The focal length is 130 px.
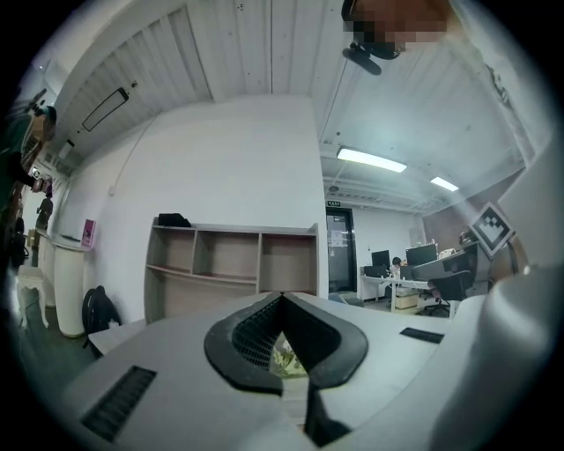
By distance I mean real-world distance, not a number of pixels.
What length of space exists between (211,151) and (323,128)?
152.4 centimetres

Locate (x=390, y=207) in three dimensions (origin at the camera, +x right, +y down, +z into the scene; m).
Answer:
(3.267, -0.543, 3.290)

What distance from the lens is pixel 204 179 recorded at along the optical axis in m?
0.772

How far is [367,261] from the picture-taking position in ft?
10.266

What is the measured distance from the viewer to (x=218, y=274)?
2.013ft

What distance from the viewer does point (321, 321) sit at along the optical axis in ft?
0.205

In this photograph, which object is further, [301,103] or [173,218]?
[301,103]

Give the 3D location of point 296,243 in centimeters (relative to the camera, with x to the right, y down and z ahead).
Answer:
(7.9, 9.6, 69.6)

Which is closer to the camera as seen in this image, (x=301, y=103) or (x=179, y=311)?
(x=179, y=311)

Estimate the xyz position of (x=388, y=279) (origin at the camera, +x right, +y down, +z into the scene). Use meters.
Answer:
(2.045, 1.044, 2.034)

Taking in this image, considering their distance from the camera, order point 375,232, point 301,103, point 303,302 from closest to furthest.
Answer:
1. point 303,302
2. point 301,103
3. point 375,232

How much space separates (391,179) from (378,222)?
1.469 meters

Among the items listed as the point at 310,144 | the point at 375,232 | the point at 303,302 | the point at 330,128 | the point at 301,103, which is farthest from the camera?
the point at 375,232

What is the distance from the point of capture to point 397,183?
246.7 centimetres

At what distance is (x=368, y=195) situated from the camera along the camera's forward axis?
3199 millimetres

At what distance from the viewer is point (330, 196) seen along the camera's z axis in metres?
3.314

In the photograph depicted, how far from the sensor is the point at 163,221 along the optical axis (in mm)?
567

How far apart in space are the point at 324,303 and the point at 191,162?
1.130 meters

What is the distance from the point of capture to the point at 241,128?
0.914m

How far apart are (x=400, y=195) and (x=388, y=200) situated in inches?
22.42

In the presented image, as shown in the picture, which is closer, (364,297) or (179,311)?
(179,311)

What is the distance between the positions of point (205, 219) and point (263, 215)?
1.117 feet

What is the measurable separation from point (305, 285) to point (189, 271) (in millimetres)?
591
